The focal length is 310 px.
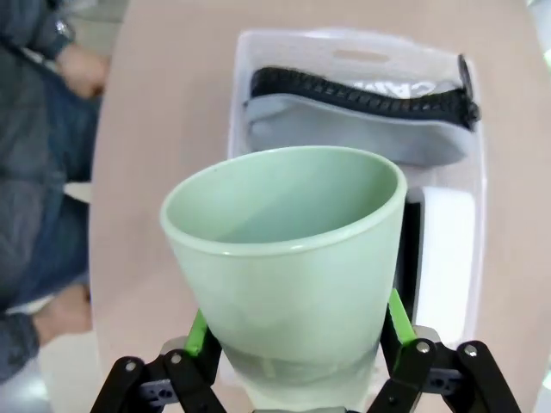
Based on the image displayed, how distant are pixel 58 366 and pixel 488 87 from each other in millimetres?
1641

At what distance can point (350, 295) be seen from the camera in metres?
0.089

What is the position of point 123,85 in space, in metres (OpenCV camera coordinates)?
(-0.178, -0.147, 0.315)

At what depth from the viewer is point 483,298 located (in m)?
0.289

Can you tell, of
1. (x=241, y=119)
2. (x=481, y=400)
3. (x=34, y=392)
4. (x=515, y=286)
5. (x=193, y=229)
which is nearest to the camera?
(x=481, y=400)

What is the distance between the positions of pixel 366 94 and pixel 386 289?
152mm

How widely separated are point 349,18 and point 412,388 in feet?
1.192

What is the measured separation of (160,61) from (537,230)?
49.8 cm

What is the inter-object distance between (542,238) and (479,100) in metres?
0.192

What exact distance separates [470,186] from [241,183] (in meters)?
0.274

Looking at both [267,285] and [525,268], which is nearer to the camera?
[267,285]

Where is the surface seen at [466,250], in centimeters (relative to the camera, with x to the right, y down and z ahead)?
(15.7, 3.2, 22.2)

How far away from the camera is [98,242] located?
0.312 m

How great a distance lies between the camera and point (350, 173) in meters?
0.138

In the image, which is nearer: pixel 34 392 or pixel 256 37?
pixel 256 37

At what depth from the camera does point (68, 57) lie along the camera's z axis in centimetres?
32.7

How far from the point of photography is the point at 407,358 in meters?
0.096

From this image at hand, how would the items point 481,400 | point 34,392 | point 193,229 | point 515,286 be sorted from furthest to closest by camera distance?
point 34,392
point 515,286
point 193,229
point 481,400

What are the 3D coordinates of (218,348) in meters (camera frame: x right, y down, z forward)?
(-0.025, 0.060, 0.126)

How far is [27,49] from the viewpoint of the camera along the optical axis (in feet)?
0.908

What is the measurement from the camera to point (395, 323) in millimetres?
118

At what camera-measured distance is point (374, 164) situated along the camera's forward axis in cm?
12.6

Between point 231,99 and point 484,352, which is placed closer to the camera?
point 484,352
